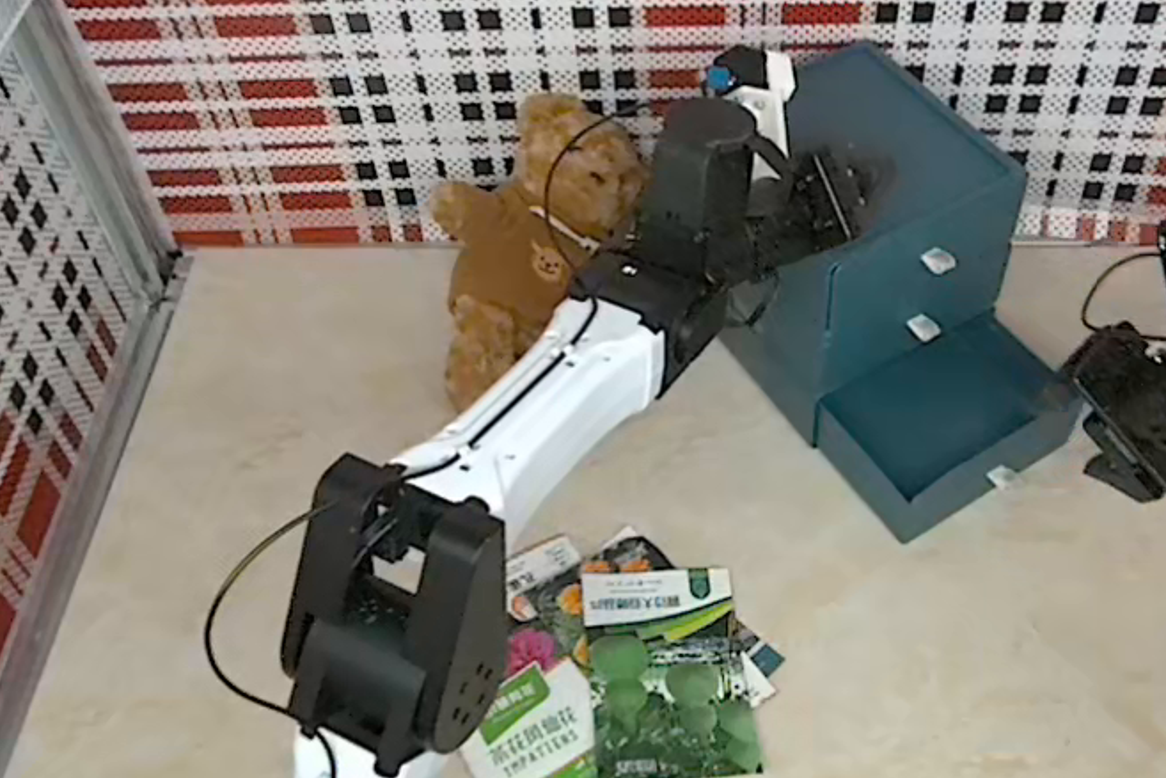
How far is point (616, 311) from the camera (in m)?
0.736
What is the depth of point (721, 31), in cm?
111.4
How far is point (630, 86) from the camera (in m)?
1.163
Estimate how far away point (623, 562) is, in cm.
101.3
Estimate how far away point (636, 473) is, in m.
1.083
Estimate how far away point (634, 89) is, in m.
1.165
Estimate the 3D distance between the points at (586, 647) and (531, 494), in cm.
33.6
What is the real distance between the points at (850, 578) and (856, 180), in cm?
31.3
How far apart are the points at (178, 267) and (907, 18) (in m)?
0.728
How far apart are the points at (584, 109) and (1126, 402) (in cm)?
57.2
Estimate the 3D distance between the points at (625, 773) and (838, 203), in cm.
41.0
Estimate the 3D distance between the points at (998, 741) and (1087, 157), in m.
0.574
